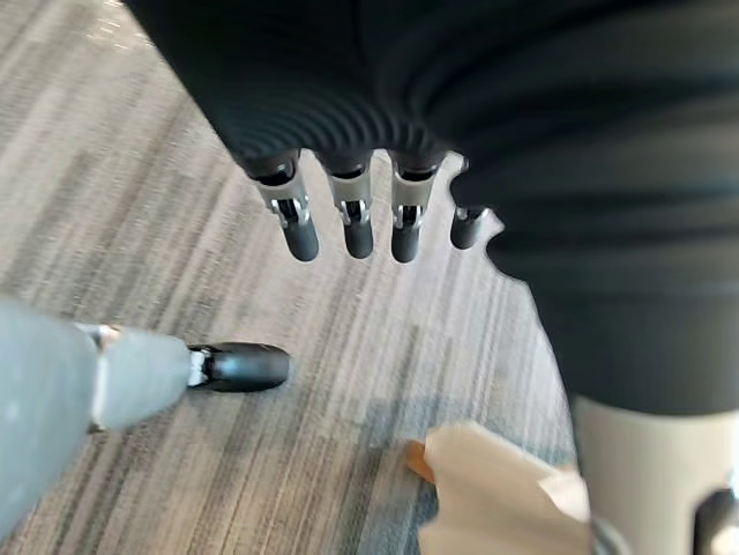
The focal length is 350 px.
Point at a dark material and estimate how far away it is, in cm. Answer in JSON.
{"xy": [237, 367], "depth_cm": 46.2}
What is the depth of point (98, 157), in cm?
48.2
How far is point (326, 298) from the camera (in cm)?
57.0
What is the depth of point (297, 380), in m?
0.54
